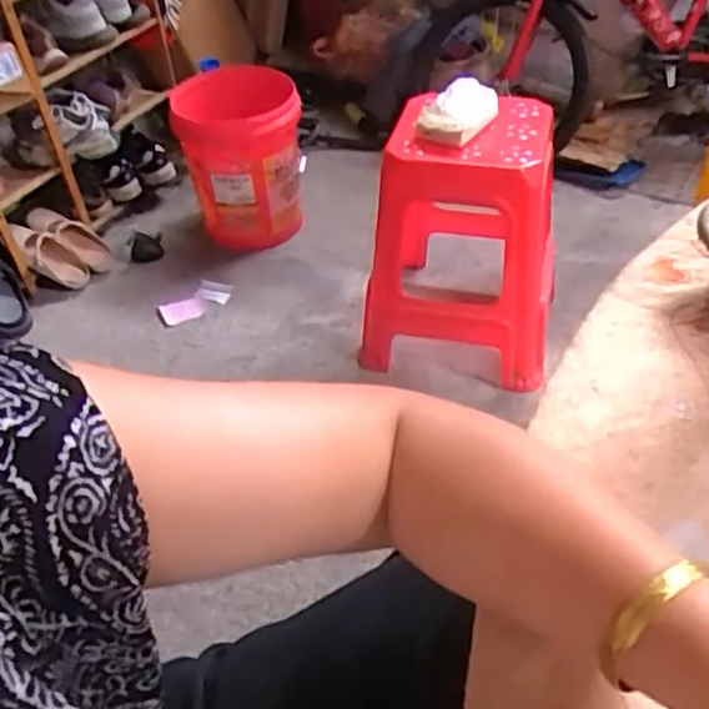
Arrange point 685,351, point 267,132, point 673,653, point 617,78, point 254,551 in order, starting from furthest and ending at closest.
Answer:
point 617,78 > point 267,132 > point 685,351 > point 254,551 > point 673,653

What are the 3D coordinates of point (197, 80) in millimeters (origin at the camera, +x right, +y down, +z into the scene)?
(-358, -626, 1688)

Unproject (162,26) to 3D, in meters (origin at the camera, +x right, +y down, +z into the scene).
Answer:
(-0.431, -0.737, 1.662)

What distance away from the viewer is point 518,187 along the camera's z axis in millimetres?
1220

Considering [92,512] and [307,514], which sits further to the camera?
[307,514]

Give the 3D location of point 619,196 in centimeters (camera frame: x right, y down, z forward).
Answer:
(67.8, -40.4, 188.8)

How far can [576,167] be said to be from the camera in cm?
188.7

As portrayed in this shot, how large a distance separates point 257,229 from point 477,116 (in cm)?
58.9

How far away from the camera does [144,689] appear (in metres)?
0.315

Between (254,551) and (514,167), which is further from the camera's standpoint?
(514,167)

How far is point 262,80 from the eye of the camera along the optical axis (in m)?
1.609

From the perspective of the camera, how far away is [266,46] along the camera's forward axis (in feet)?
6.745

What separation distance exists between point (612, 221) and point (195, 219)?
3.375ft

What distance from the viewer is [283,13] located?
77.55 inches

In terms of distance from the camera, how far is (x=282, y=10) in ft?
6.453

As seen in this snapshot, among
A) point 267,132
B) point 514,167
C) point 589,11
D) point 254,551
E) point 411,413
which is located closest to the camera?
point 254,551

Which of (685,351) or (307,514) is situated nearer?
(307,514)

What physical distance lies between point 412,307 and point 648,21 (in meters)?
1.070

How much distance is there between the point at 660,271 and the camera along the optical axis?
485 millimetres

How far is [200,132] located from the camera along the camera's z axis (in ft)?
5.019

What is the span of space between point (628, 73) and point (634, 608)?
2.063 meters

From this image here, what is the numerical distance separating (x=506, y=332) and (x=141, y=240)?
0.861 m

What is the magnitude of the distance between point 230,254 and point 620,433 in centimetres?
143.4
